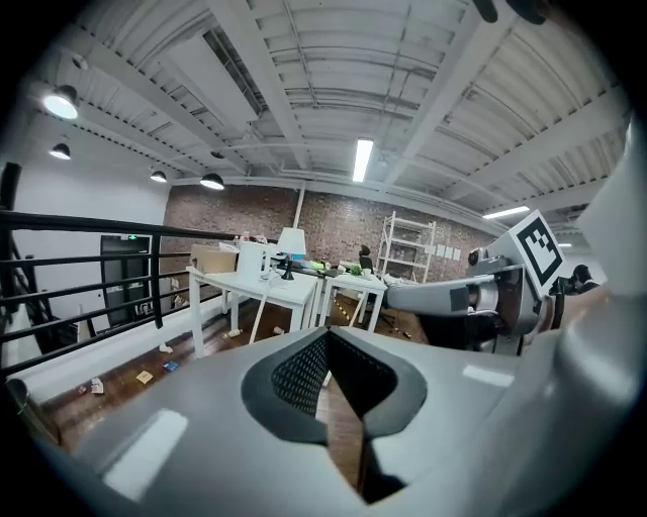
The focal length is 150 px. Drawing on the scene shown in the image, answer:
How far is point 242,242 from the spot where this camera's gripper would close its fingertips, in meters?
0.84

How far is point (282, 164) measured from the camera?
325.7 cm

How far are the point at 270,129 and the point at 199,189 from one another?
3.68 m

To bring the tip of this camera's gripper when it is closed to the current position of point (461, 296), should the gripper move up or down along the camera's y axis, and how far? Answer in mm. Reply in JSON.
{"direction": "up", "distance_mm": 21}

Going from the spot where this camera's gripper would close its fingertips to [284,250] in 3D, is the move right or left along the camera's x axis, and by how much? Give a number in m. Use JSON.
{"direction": "left", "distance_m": 0.271}

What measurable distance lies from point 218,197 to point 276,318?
426.4 centimetres

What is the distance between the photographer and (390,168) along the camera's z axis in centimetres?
277.7

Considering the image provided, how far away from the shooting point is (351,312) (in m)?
2.47

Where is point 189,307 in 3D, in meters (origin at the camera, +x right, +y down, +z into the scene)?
(-1.379, 0.557, 1.214)

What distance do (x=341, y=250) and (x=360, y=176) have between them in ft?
5.85

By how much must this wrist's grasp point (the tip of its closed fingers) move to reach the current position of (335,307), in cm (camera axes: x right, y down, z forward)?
(18.6, 90.0, 247.9)

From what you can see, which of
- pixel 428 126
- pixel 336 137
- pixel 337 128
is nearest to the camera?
pixel 428 126

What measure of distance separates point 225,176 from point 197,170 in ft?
3.87

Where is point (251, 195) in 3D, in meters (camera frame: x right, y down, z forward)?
(-2.041, -1.632, 3.891)

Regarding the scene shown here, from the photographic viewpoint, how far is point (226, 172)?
396.5 cm

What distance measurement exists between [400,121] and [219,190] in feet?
16.16

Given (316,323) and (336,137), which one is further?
(336,137)

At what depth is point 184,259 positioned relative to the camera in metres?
4.12

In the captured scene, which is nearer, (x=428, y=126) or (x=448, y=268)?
(x=428, y=126)

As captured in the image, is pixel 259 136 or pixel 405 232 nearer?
pixel 259 136

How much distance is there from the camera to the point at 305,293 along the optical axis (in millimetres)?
832

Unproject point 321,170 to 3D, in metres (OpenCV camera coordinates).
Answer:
(-0.054, -2.150, 3.640)

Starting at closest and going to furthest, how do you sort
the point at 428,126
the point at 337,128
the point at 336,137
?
the point at 428,126
the point at 337,128
the point at 336,137

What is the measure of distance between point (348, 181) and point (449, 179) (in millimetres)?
2311

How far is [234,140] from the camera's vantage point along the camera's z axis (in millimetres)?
2643

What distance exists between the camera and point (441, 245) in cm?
341.2

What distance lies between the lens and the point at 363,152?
1.83 metres
